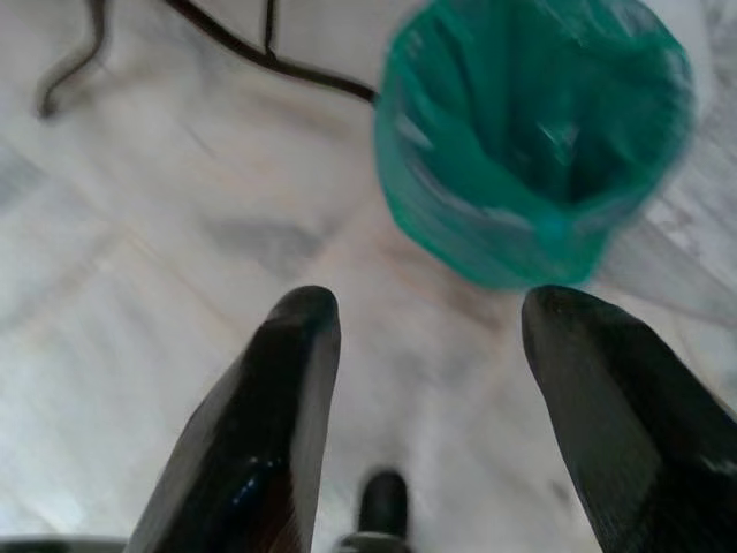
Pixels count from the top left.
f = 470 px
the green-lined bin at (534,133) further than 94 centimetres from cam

No.

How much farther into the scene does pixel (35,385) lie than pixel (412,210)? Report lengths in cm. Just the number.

24.9

